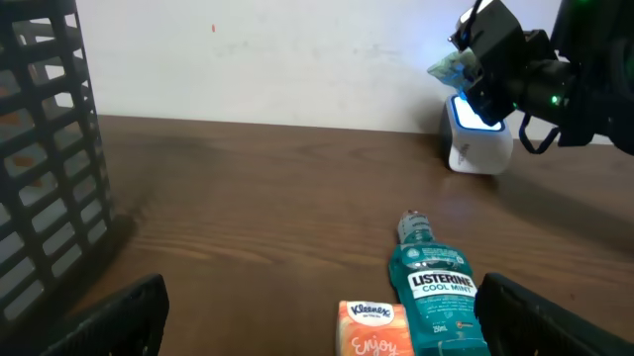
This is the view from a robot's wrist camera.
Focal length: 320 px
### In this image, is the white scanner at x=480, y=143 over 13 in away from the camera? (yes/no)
yes

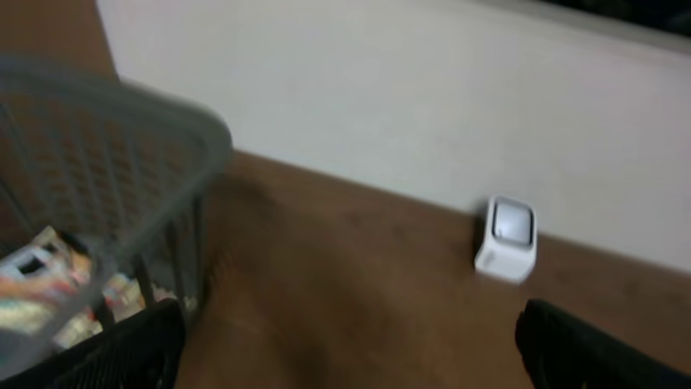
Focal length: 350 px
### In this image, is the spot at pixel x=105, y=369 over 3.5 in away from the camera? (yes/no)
no

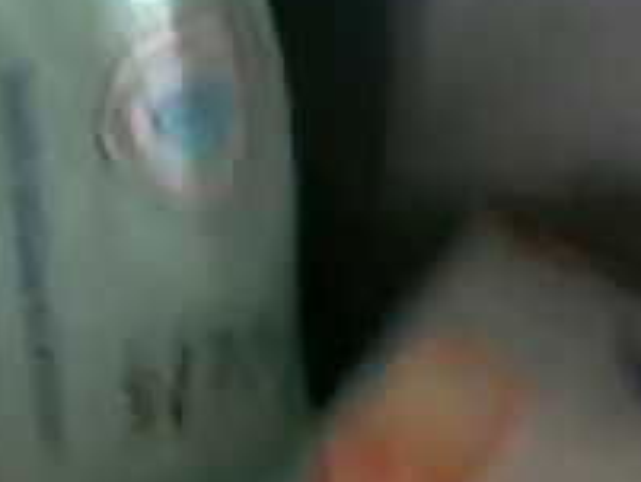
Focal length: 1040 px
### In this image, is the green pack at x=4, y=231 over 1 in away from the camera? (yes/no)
yes

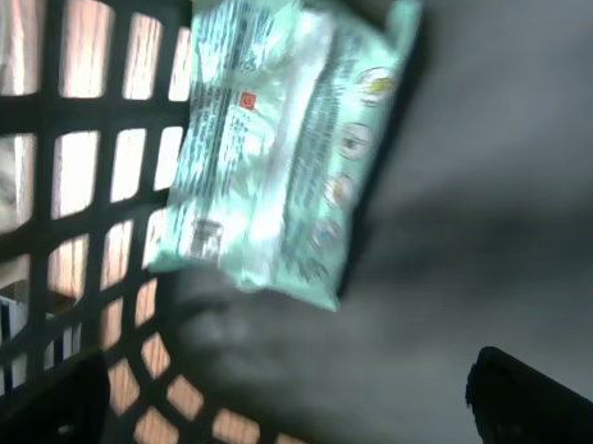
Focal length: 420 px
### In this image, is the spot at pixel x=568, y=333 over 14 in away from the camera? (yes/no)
no

